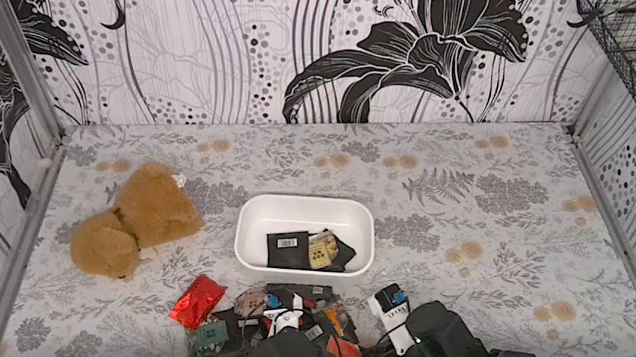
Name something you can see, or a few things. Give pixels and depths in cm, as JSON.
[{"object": "shiny red foil tea bag", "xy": [195, 305], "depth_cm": 94.3}, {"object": "brown teddy bear", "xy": [155, 207], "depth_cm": 97.1}]
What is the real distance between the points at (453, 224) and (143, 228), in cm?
58.4
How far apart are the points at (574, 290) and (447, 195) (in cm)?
28.6
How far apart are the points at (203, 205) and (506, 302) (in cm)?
59.3
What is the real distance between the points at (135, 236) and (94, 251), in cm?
7.8
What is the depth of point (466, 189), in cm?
112.5
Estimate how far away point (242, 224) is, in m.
1.003
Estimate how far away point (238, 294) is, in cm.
97.8
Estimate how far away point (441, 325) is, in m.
0.665
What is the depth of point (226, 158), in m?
1.187
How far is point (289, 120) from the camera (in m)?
1.262
